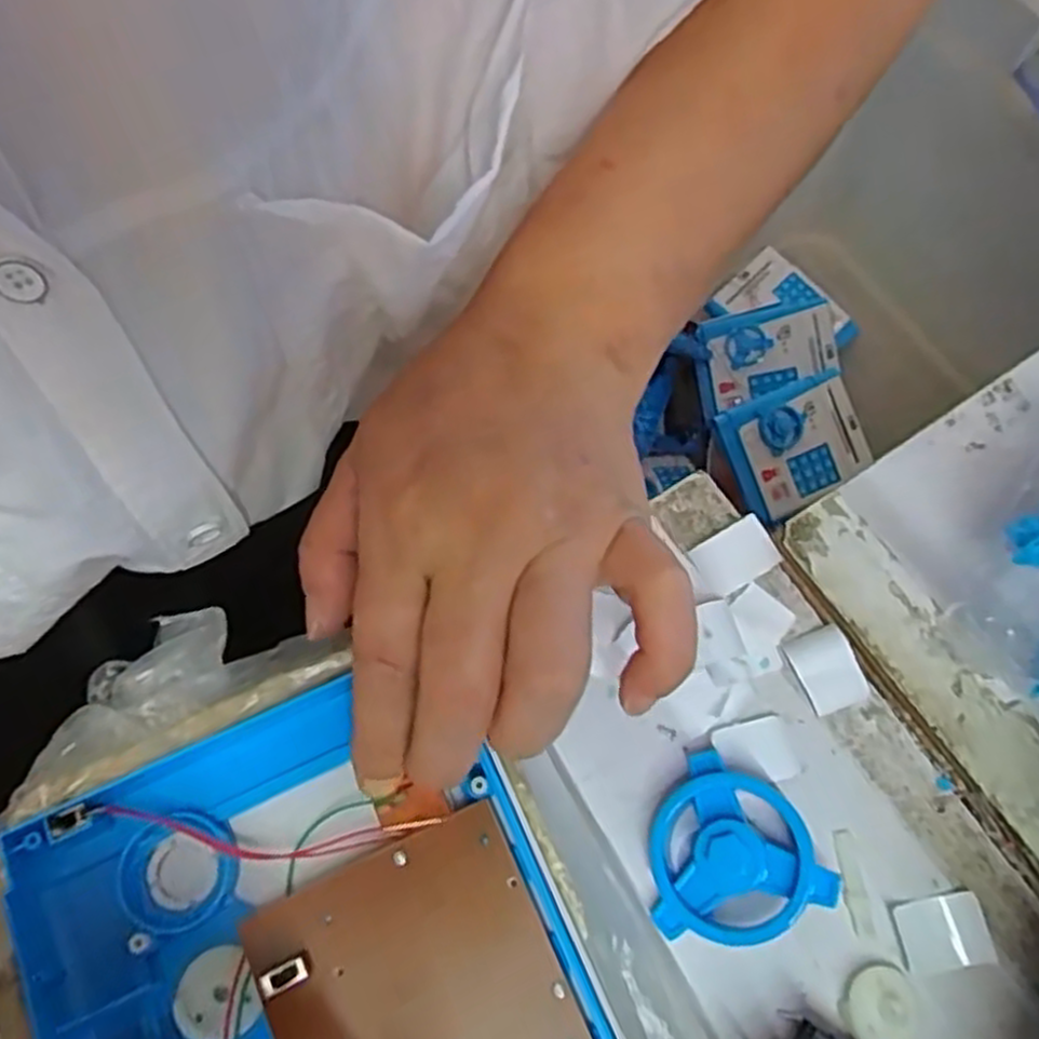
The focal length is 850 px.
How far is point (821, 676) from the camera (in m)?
0.28
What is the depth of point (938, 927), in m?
0.26
